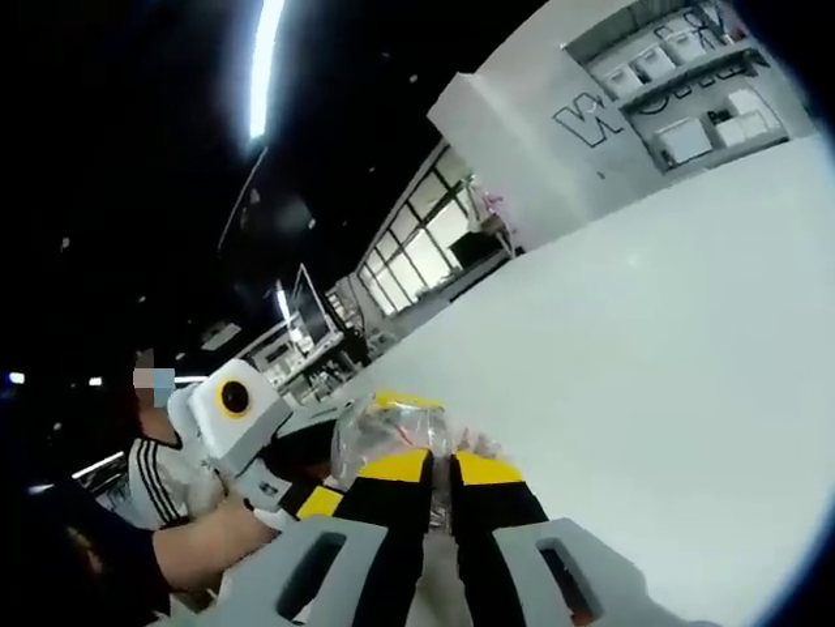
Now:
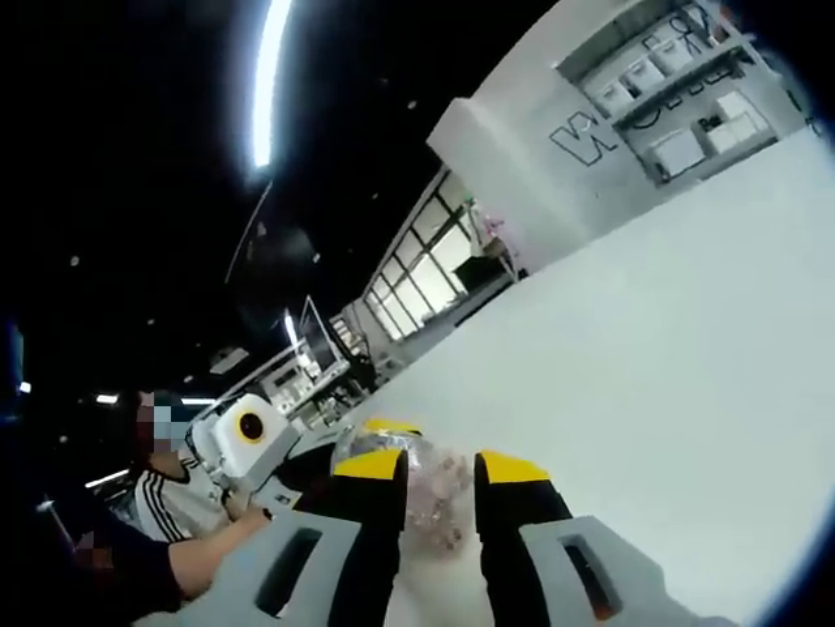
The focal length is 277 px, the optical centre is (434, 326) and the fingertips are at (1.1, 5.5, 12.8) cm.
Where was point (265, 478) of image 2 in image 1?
[248, 461]
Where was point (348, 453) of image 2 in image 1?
[354, 432]
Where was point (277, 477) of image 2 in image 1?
[262, 460]
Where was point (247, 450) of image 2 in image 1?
[228, 425]
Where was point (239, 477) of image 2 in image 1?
[218, 458]
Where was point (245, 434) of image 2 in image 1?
[228, 406]
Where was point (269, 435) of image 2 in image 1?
[255, 409]
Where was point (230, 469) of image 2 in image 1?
[207, 448]
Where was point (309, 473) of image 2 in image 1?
[302, 457]
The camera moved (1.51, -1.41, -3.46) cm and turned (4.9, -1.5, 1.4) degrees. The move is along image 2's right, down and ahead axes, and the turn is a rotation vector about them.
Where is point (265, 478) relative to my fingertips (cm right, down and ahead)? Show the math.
In image 1: (248, 461)
Lens distortion: too large to triangulate
Estimated depth: about 15.6 cm
Right of the camera: about -12.7 cm
Down from the camera: about 11.5 cm
Offset = (right, down, depth) - fingertips = (-12.7, 11.5, 15.6) - (1.1, 5.5, 12.8) = (-13.8, 6.0, 2.8) cm
If I closed now, would that point be between the fingertips? no
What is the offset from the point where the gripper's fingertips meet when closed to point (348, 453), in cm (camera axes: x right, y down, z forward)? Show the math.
In image 1: (354, 432)
Lens distortion: too large to triangulate
Estimated depth: about 14.6 cm
Right of the camera: about -5.1 cm
Down from the camera: about 7.6 cm
Offset = (right, down, depth) - fingertips = (-5.1, 7.6, 14.6) - (1.1, 5.5, 12.8) = (-6.2, 2.1, 1.8) cm
If I closed now, would that point be between the fingertips? no
